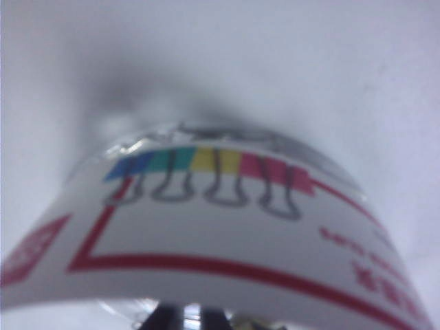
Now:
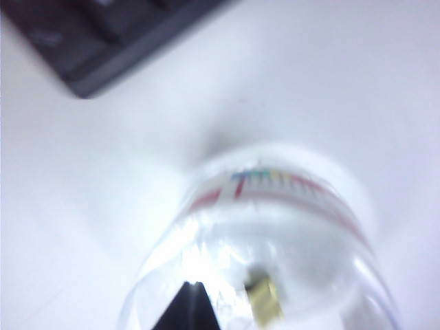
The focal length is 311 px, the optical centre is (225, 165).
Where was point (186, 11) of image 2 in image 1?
out of view
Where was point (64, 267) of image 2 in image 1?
out of view
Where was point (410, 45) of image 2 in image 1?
out of view
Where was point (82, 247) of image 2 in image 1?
out of view
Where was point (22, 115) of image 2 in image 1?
out of view
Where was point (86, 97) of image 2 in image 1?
out of view
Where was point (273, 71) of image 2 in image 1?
out of view
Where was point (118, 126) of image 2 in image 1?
out of view
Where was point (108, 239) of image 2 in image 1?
out of view
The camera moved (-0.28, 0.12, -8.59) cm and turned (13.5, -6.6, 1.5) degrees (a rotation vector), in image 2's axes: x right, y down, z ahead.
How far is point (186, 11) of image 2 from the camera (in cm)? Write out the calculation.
In image 1: out of view, so can't triangulate
Depth by eye: about 11.0 cm
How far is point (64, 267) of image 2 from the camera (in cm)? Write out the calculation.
In image 1: out of view, so can't triangulate
Depth by eye: about 19.4 cm
